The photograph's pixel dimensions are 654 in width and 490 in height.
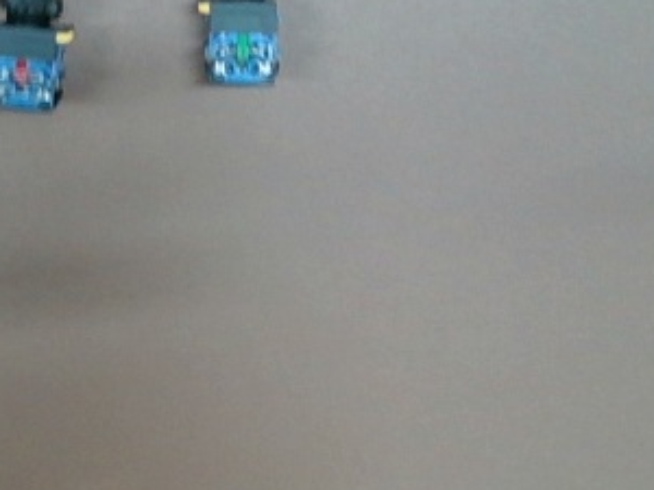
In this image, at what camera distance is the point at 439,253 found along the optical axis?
47.3cm

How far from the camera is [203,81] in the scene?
1.407ft

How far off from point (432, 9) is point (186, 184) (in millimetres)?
154

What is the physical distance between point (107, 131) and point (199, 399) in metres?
0.161

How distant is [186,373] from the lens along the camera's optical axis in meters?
0.474

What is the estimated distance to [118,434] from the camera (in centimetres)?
47.9

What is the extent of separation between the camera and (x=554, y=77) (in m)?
0.454

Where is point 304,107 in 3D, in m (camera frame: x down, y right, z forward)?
(-0.071, -0.013, 0.440)

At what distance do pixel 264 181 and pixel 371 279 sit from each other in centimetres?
8.1

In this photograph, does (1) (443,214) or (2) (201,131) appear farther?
(1) (443,214)

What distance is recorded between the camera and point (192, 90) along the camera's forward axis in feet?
1.408

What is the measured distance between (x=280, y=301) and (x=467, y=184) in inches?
4.66

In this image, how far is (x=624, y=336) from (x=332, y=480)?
0.184 m

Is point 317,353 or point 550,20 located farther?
point 317,353

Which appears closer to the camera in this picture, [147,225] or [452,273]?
[147,225]

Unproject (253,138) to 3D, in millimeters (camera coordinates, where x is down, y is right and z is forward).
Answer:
(-56, -39, 441)

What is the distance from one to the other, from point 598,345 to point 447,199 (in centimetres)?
12.4

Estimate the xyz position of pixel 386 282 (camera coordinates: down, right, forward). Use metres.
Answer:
(0.020, 0.031, 0.474)

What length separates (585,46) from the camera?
0.451 m

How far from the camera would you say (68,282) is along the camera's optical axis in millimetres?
449

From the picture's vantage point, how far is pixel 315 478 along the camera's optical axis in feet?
1.652
